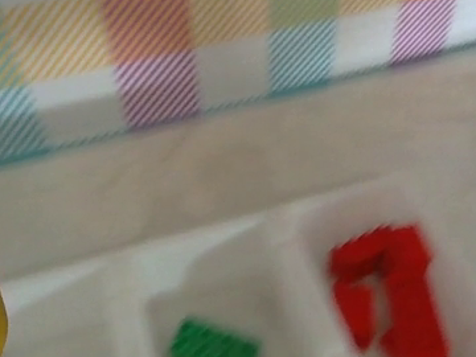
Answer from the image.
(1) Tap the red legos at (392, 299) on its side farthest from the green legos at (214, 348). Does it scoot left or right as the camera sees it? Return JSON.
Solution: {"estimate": "left"}
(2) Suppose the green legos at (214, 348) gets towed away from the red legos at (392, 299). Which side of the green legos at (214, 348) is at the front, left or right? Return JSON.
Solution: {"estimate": "left"}
